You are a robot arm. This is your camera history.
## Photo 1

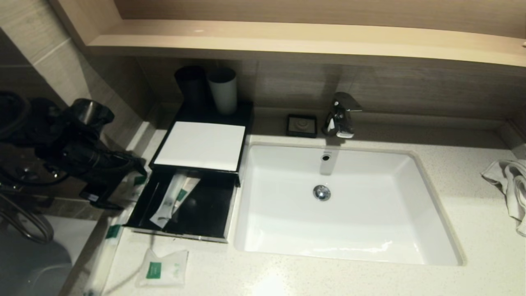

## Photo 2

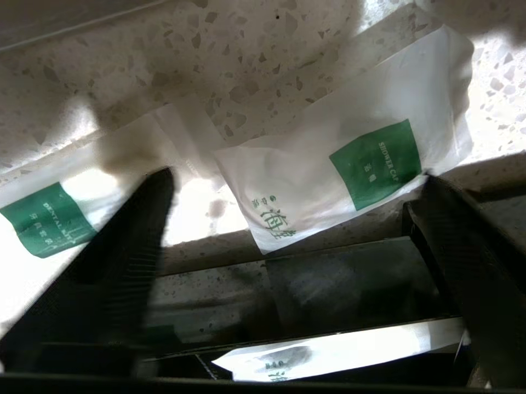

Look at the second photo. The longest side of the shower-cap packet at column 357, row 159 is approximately 89 millimetres.
